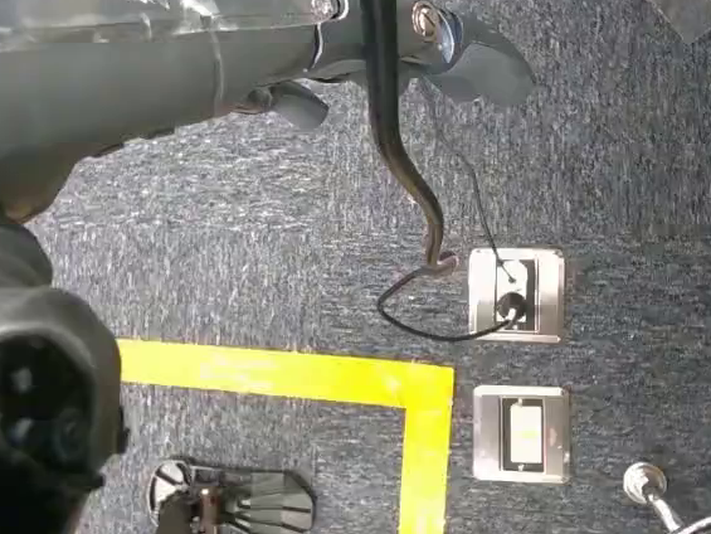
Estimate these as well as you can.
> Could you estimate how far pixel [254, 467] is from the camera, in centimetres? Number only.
75.2
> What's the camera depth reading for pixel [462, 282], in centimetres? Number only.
68.6
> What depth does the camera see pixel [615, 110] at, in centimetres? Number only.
64.3
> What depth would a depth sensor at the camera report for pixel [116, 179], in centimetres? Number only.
83.2
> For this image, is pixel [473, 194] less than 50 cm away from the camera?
No.
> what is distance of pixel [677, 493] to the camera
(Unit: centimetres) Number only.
60.9
